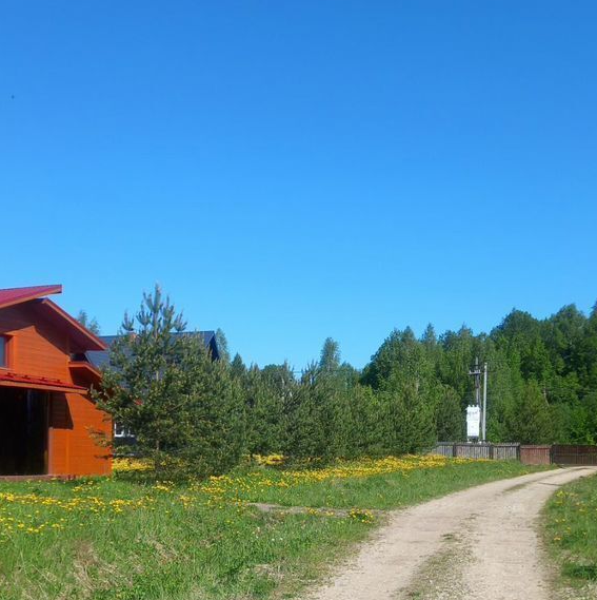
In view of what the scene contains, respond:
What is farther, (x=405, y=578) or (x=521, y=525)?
(x=521, y=525)

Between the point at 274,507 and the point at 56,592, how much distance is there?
8830mm

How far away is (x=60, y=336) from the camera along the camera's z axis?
100 ft

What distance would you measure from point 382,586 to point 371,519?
6.21m

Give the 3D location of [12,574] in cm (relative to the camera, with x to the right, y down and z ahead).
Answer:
(-336, 322, 989)

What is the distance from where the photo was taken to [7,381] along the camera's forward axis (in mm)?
25208

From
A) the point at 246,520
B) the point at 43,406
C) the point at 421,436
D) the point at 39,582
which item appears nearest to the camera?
the point at 39,582

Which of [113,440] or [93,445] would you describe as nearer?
[113,440]

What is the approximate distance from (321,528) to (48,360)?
17.6 metres

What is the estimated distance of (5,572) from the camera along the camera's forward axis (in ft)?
32.9

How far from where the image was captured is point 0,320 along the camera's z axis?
2696cm

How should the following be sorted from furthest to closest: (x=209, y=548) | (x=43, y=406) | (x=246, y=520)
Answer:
(x=43, y=406) > (x=246, y=520) > (x=209, y=548)

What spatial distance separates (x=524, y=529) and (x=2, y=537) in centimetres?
989

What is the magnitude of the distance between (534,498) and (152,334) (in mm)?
12067

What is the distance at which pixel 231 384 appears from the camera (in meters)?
28.3

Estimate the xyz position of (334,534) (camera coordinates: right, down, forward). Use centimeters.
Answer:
(60, 400, 1459)

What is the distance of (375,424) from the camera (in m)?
42.0

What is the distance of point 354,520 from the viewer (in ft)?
53.9

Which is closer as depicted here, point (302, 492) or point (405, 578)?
point (405, 578)

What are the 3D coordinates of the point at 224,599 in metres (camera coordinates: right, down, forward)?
(-0.83, 3.33, 9.48)

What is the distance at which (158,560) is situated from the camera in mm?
11379

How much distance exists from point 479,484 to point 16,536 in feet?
73.6

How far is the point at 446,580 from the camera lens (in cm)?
1106
